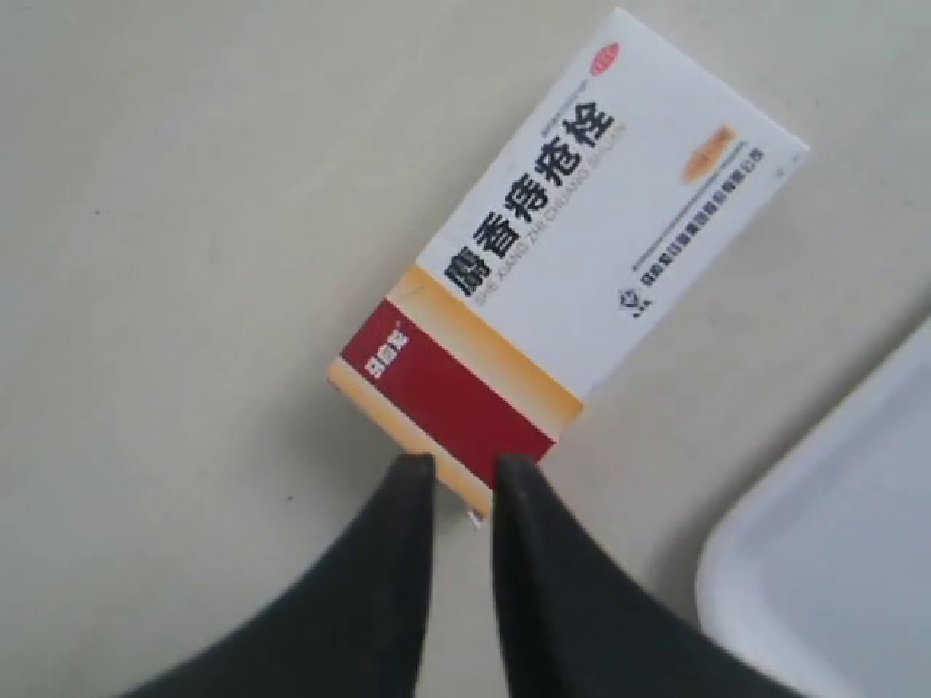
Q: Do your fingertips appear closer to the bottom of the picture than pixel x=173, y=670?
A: no
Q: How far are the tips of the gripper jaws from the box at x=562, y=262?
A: about 8.4 centimetres
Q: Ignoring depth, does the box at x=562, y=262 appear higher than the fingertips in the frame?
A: yes
